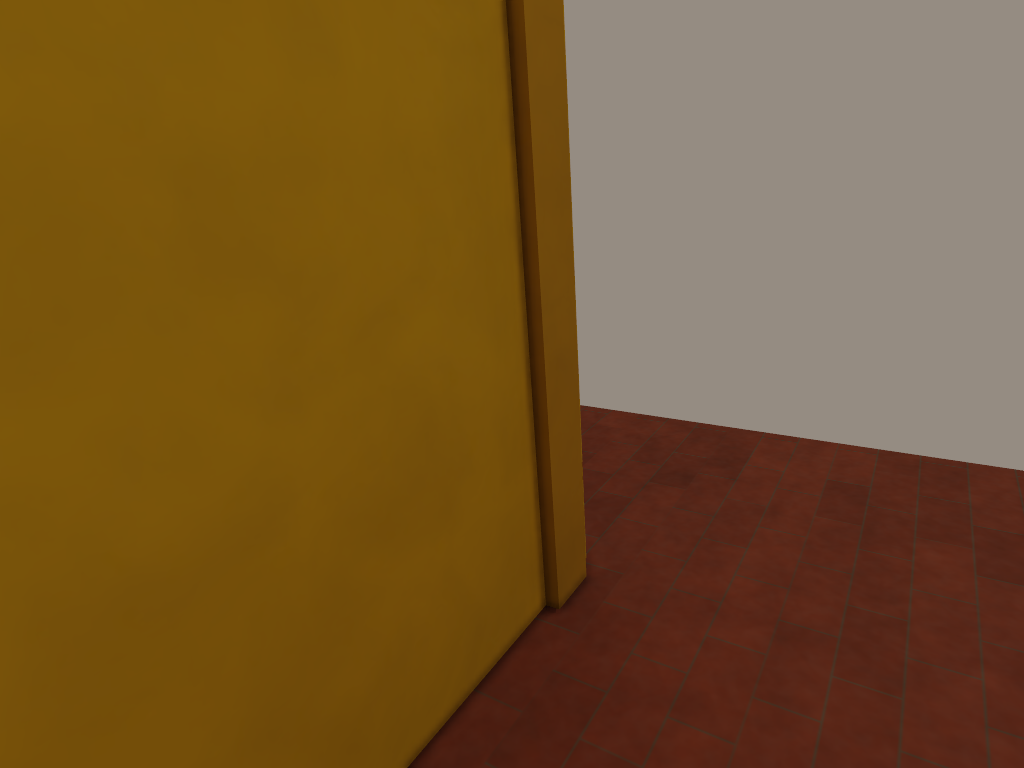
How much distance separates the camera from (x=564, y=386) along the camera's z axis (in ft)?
6.258

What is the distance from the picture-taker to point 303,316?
1.130m

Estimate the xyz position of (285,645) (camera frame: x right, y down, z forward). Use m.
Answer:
(-0.426, 0.491, 1.182)

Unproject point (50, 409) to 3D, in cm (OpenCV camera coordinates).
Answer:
(-59.7, 3.3, 81.3)

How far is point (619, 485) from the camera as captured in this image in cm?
282.1

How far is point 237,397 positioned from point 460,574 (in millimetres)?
833

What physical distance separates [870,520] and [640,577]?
0.969 m

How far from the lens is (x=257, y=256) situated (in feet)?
3.408

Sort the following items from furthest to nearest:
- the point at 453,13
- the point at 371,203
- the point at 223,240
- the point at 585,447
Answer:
1. the point at 585,447
2. the point at 453,13
3. the point at 371,203
4. the point at 223,240

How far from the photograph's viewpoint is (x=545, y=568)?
2035 millimetres

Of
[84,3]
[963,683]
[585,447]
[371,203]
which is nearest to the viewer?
[84,3]

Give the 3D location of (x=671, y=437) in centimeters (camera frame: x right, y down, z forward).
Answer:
(82.9, 27.8, 326.7)

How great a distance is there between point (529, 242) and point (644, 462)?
163.5cm

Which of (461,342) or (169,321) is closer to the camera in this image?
(169,321)

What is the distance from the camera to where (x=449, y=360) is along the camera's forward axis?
1501 millimetres

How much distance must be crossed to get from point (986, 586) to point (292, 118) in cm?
238.4

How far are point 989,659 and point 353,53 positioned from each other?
2187 millimetres

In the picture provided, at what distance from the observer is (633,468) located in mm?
2968

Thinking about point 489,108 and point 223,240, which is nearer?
point 223,240

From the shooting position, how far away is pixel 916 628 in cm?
186.3

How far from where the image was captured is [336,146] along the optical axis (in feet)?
3.767

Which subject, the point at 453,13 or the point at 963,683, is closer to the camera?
the point at 453,13

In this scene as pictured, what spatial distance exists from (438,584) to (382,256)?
2.677 feet
